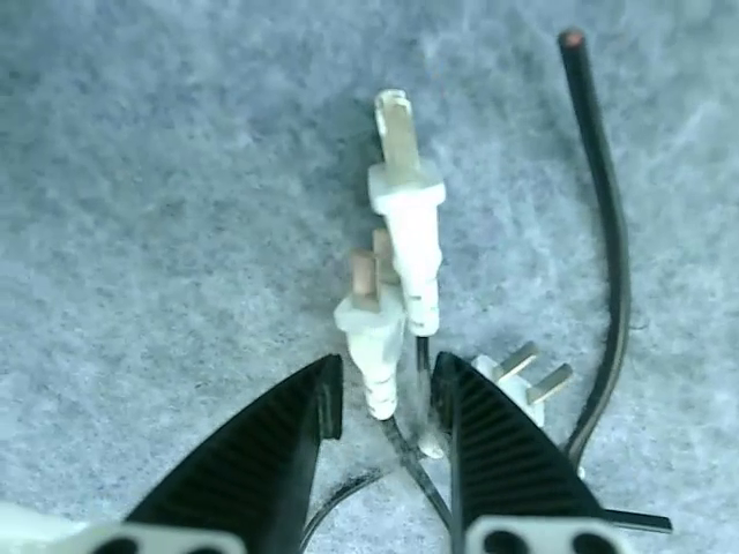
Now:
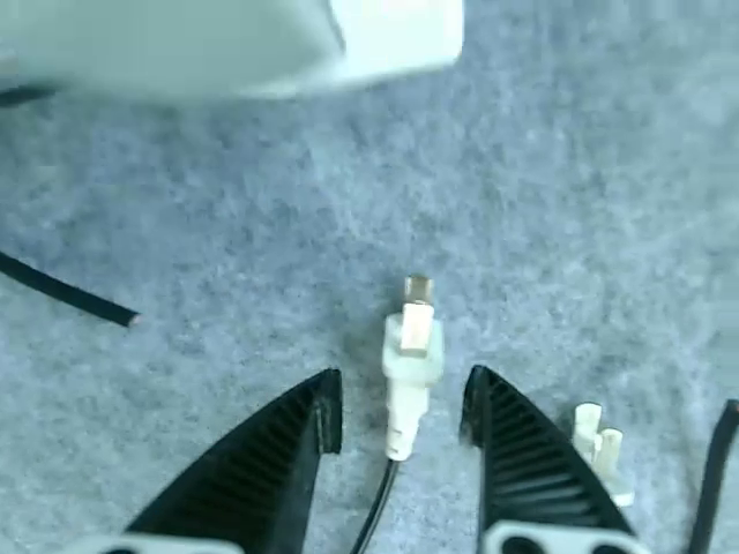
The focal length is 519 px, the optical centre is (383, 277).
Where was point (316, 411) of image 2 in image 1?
on the gripper
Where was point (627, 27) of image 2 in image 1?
out of view
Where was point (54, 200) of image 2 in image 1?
out of view
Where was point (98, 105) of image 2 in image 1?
out of view
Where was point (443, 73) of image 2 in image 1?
out of view
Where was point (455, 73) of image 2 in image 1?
out of view
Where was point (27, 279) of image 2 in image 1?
out of view
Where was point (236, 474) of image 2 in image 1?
on the gripper
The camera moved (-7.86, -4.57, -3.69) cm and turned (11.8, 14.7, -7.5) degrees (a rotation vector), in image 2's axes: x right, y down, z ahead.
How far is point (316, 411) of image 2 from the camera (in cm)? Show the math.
In image 1: it moves with the camera, so can't triangulate
Depth ≈ 11.1 cm
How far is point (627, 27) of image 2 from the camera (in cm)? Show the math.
In image 1: out of view, so can't triangulate
Depth ≈ 11.7 cm
